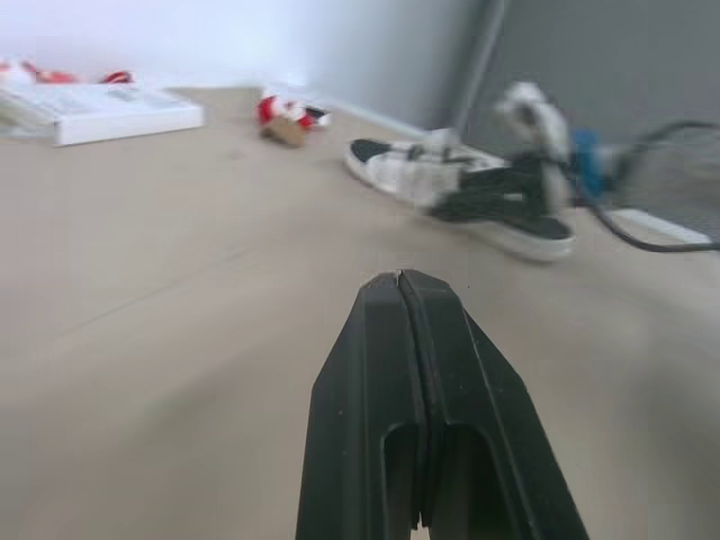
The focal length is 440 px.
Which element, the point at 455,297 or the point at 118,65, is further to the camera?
the point at 118,65

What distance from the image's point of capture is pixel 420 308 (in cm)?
7.3

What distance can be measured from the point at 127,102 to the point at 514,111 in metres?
0.399

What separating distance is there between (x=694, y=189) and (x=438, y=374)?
0.351m

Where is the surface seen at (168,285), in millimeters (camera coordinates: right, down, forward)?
(-118, 10, 269)

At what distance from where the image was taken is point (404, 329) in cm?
6.9

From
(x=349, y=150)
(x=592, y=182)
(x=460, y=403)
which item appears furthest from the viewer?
(x=349, y=150)

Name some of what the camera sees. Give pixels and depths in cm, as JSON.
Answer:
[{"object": "strapped sandal", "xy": [439, 181], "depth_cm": 41.1}]

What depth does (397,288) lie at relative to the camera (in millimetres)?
80

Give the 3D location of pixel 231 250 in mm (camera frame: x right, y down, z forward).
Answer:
(-93, -14, 315)

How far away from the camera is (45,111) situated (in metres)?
0.393

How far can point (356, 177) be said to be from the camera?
531 mm

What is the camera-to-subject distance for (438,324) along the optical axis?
0.229 ft

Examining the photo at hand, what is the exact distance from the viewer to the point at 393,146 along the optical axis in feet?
1.593

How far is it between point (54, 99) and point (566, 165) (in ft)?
1.540

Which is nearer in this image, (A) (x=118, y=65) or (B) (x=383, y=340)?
(B) (x=383, y=340)

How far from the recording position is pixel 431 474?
0.198 ft

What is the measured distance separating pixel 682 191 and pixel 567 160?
84 millimetres
